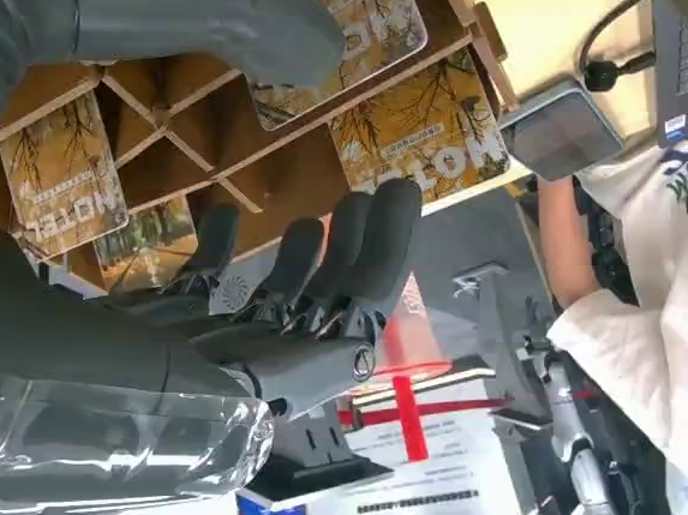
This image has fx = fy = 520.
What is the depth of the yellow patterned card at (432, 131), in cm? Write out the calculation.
Physical size: about 5.4 cm
Opposite edges: (344, 167), (490, 108)
Size in pixels = sqrt((490 - 344)^2 + (167 - 108)^2) = 157 px
Distance from the camera = focal length * physical size / size in pixels = 520 * 5.4 / 157 = 17.9 cm
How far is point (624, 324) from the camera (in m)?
0.774
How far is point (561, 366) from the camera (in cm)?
177.6
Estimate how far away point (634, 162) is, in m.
0.815
